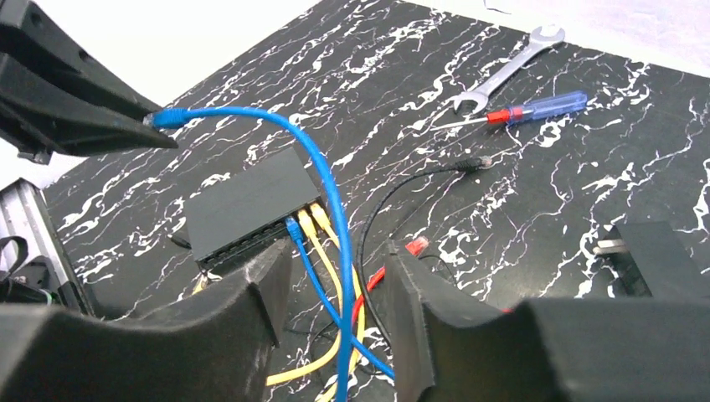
To centre the black-corded plug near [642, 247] in a zoomed-in view, which direction should the view window pan, right or left?
a: left
b: right
b
If a printed copy of the photo were rotated by 180 degrees once, where would the black-corded plug be, right or left?
a: right
b: left
b
